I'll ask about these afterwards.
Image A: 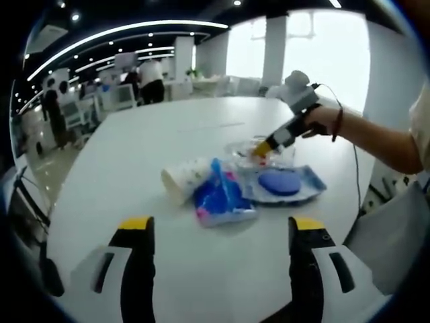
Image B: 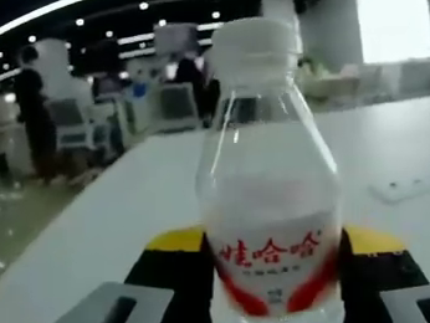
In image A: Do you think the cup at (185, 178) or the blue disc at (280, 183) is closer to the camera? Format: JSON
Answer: {"answer": "cup"}
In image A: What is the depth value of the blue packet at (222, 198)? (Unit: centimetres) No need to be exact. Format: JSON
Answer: {"answer_cm": 23}
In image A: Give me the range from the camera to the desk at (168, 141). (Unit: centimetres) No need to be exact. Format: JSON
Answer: {"answer_cm": 46}
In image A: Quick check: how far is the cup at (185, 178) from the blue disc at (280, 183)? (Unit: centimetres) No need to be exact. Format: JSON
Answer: {"answer_cm": 21}
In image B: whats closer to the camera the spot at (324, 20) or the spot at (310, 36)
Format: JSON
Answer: {"answer": "spot at (324, 20)"}
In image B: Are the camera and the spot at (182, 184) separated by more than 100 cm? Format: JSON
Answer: {"answer": false}
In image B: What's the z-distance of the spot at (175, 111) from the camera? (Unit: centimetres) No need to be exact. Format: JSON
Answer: {"answer_cm": 226}
